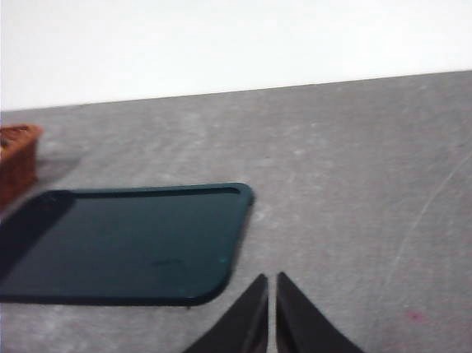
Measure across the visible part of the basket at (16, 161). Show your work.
True span ≈ 9.4 cm
Edge pixels: (21, 123), (21, 195)
Span in the image = 195 - 123 = 72 px
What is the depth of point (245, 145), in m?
0.504
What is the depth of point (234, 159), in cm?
47.2
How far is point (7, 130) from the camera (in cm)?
48.5
